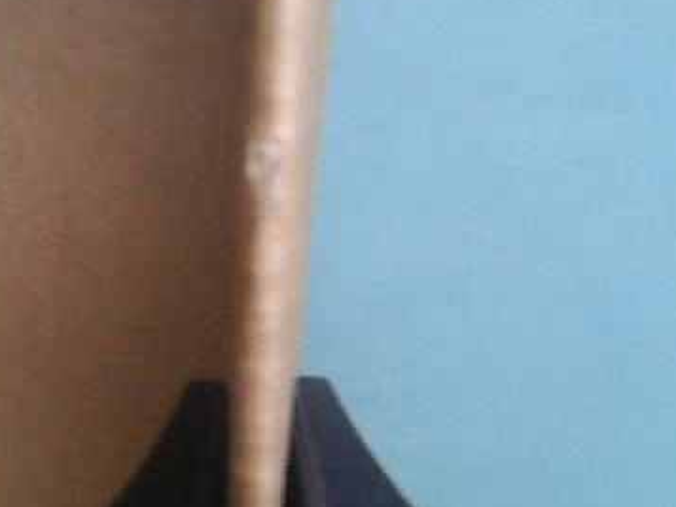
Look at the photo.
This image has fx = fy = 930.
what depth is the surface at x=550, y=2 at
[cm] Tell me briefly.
I'd estimate 31.1 cm.

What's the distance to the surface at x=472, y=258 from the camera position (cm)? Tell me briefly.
Around 30.8 cm.

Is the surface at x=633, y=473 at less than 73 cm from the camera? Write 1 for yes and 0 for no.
1

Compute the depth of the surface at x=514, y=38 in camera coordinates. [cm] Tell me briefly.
Estimated at 30.9 cm.

